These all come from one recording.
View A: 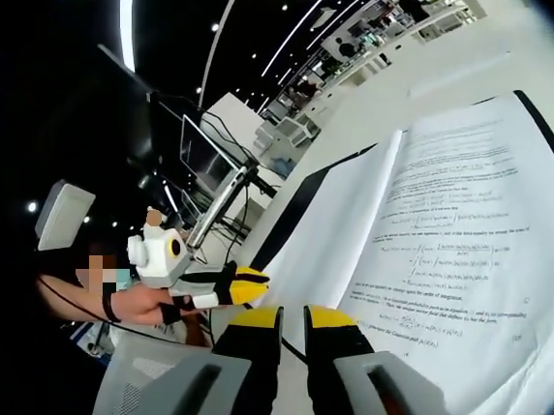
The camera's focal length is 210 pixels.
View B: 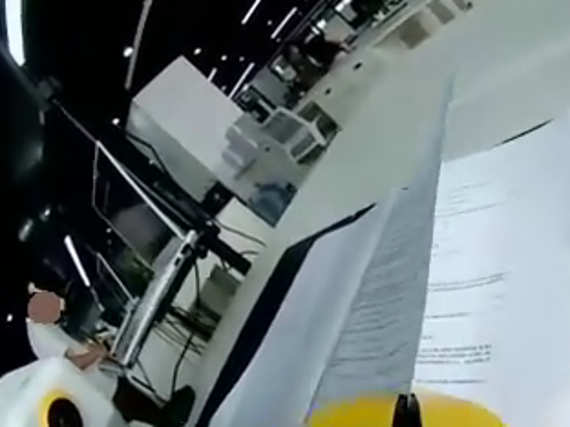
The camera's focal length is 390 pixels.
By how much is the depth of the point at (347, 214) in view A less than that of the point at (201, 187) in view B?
443.2 cm.
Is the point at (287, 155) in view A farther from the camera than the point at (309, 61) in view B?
No.
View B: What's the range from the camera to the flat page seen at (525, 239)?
About 18.1 cm.
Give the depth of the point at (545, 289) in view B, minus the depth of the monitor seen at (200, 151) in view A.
-47.4 cm.
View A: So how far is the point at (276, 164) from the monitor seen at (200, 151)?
About 351.9 cm.
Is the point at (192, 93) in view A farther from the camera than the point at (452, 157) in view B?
Yes.
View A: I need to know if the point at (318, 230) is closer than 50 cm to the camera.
Yes.
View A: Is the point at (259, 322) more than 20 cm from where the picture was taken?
No.
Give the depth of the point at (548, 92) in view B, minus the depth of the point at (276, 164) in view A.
-380.3 cm.
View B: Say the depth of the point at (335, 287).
About 35.5 cm.
